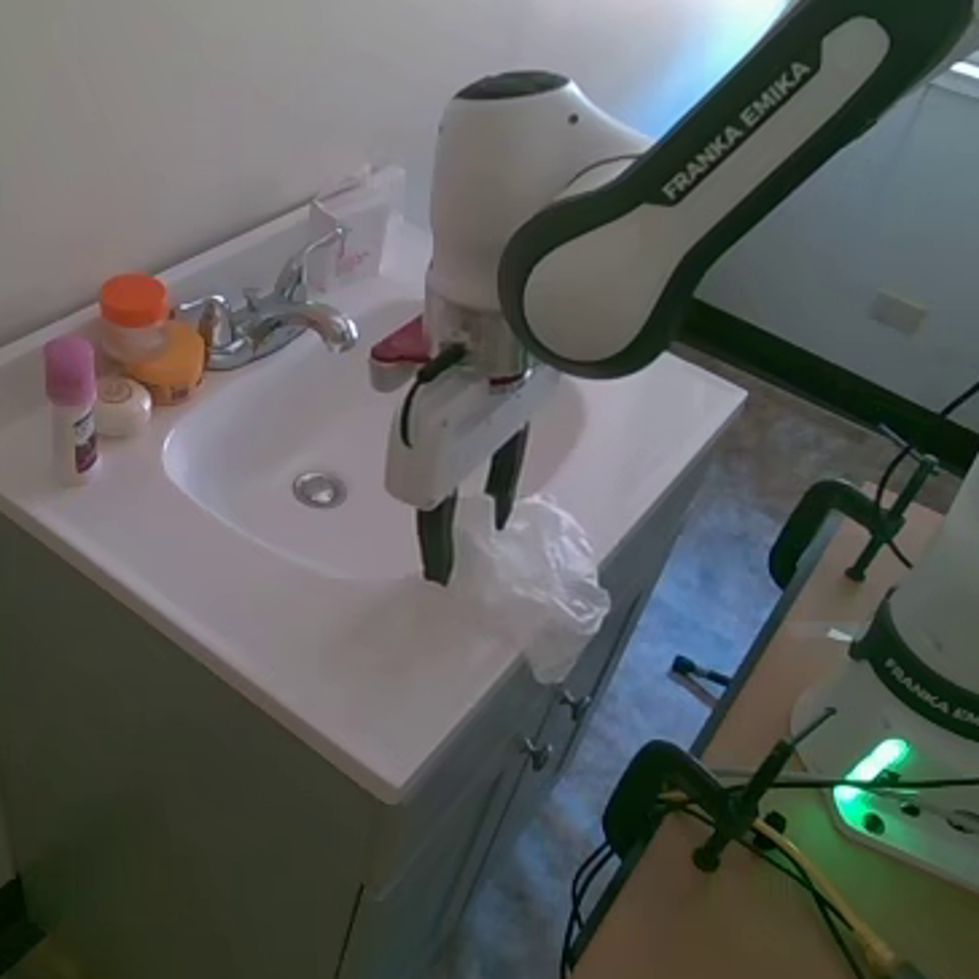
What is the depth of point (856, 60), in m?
0.471
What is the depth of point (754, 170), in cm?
50.2
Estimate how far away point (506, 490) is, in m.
0.832
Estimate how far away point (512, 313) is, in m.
0.588
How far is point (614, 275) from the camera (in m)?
0.537
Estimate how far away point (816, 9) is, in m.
0.469
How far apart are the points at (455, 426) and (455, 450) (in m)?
0.017
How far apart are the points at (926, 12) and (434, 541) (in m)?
0.441
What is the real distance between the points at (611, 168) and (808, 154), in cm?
13.4
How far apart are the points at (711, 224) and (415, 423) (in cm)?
22.4
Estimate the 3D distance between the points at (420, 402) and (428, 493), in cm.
6.3
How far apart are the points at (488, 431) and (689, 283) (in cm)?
22.7
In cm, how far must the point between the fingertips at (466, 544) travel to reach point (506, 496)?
5.0
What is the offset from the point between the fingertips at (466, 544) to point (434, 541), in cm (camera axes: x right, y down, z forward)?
-2.9, -0.5, -5.6
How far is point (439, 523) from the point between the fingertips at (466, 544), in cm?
8.0
